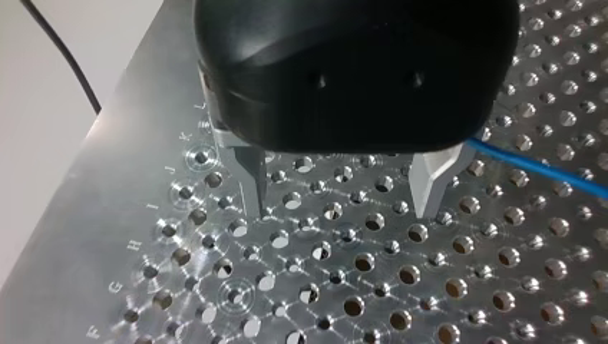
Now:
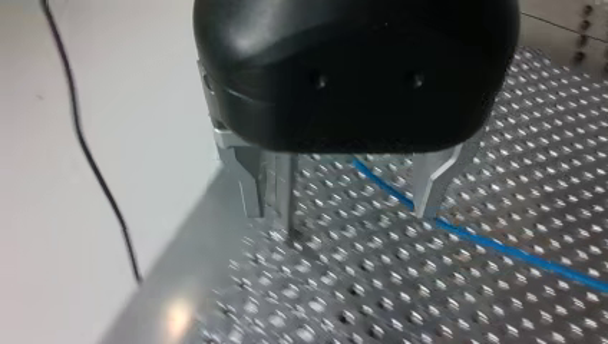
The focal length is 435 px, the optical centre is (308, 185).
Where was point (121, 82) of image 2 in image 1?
out of view
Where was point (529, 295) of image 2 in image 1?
[594, 48]
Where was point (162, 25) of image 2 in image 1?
out of view
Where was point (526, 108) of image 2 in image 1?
out of view
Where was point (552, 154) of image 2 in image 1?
out of view
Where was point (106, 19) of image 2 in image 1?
out of view
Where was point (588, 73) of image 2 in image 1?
out of view
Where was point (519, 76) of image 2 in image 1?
out of view
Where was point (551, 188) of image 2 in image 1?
out of view
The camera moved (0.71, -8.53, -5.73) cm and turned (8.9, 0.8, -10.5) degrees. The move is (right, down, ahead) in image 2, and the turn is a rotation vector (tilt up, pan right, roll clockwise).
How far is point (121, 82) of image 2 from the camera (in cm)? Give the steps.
Same point in image 1: out of view, so can't triangulate
Depth ~ 41.9 cm
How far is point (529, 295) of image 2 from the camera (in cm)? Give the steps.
Same point in image 1: (594, 48)
Lens distortion: small
Without the rotation = (594, 48) rotated by (-8.9, -0.8, 10.5) degrees = (591, 171)
Parallax in y = 171 - 295 = -124 px
Pixels from centre = 171 - 185 = -14 px
Depth = (focal length * move down - pixels from centre * move ahead) / parallax = (435 * (-8.53) - (-14) * (-5.73)) / (-124) = (-3710.55 - 80.22) / (-124) = -3790.77 / (-124) = 30.6 cm
